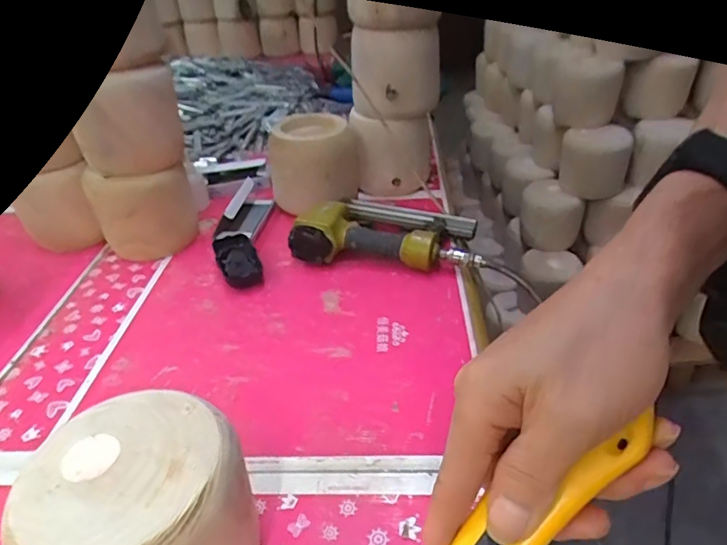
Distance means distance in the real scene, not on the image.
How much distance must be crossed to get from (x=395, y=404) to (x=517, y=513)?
1.052 ft

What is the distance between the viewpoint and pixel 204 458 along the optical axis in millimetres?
317

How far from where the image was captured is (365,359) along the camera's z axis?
1.865 feet

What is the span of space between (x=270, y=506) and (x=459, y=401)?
0.29m

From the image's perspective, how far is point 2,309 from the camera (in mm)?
680

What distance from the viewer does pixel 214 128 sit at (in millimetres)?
1100

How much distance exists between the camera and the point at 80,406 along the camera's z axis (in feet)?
1.76

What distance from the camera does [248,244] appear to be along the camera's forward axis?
714mm

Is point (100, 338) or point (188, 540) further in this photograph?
point (100, 338)

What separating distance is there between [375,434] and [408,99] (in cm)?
49.5

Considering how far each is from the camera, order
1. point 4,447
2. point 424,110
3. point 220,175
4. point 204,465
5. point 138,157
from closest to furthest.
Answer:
point 204,465 < point 4,447 < point 138,157 < point 424,110 < point 220,175

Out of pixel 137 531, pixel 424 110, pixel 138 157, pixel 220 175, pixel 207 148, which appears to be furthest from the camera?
pixel 207 148

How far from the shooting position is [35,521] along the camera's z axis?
28.8 cm

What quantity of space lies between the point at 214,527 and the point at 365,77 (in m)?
0.65

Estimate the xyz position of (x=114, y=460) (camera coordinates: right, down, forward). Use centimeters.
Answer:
(-15.4, 11.6, 32.0)

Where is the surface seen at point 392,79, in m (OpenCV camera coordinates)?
(0.041, -0.276, 0.740)

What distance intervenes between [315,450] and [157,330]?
0.28 metres

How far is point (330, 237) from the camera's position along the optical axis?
0.69m

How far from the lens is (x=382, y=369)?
55.4 centimetres

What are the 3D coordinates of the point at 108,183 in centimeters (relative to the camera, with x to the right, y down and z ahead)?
(-33.8, -11.8, 68.8)

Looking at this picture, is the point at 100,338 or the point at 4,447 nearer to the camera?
the point at 4,447

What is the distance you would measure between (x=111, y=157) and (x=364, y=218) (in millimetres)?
349
